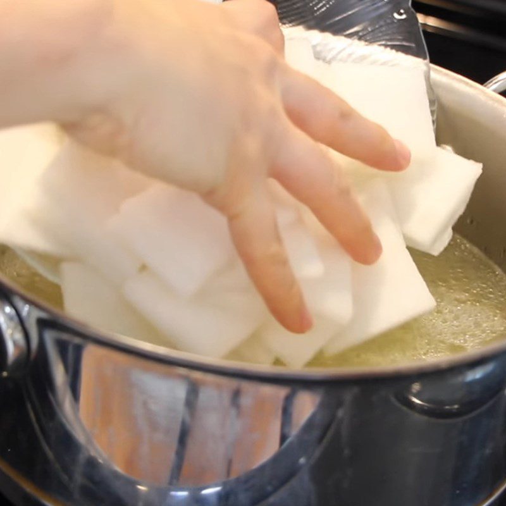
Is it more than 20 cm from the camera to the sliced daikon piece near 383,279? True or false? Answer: True
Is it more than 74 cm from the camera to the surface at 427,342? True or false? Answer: False
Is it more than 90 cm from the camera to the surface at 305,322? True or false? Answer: False
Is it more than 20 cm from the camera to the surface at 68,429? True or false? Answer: True
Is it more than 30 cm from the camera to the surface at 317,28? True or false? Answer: True
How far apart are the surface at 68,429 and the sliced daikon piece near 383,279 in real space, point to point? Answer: 128 mm
